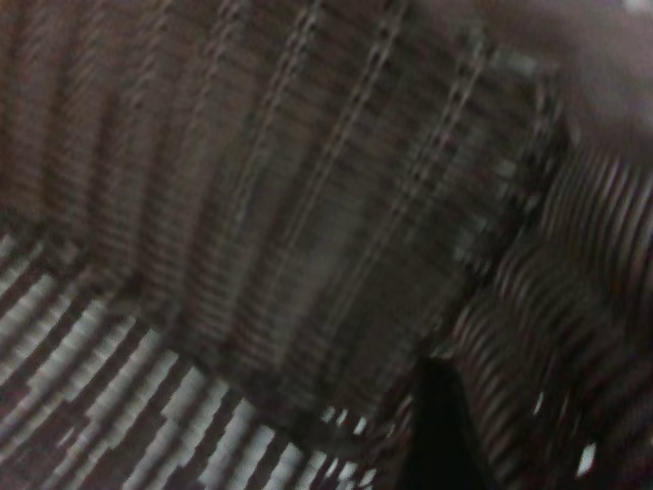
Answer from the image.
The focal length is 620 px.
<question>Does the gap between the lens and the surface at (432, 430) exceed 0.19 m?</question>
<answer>no</answer>
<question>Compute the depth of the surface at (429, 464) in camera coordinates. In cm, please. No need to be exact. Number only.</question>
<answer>9</answer>
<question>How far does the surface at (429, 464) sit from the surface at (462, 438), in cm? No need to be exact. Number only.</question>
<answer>1</answer>
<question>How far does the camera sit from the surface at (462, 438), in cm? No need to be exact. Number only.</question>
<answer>10</answer>
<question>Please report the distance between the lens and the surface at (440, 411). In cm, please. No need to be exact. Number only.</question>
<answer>10</answer>
